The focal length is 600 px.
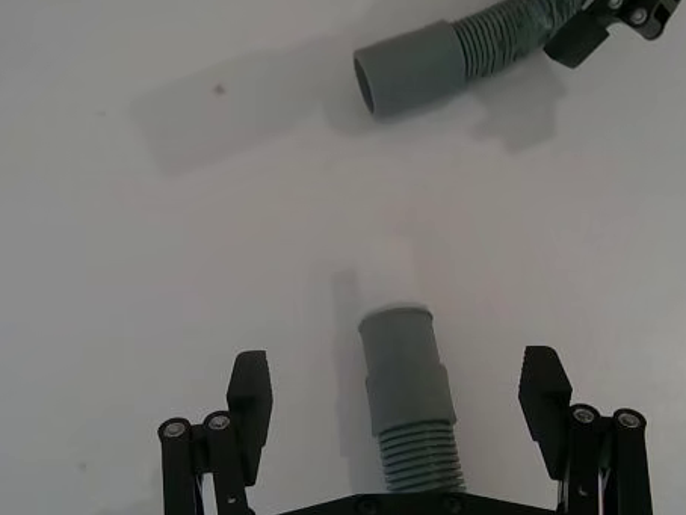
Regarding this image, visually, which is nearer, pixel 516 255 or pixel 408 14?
pixel 516 255

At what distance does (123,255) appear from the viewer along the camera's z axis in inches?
9.91

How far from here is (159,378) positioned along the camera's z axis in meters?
0.222

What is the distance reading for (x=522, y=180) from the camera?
0.939 feet

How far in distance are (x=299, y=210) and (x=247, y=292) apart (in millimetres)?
49

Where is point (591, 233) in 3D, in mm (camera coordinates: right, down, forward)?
(113, -11, 266)

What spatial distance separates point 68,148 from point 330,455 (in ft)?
0.630

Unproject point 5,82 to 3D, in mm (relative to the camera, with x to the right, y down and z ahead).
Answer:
(-172, -89, 317)

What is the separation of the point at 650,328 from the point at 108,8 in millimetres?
345

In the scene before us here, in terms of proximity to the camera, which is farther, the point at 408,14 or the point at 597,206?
the point at 408,14

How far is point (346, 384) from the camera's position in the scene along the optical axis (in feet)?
0.726

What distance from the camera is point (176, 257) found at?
0.252m

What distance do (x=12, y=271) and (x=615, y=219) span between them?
0.262 metres

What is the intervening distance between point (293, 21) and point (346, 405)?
25.2cm

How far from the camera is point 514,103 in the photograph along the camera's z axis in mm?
324

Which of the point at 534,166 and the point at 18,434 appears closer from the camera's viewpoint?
the point at 18,434

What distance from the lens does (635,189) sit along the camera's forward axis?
0.936 feet

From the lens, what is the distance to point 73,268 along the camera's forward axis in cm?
24.7

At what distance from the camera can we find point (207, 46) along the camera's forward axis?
0.349m

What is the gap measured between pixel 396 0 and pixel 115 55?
7.02 inches

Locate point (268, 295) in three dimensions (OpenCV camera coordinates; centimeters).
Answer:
(-3.0, 1.5, 24.3)
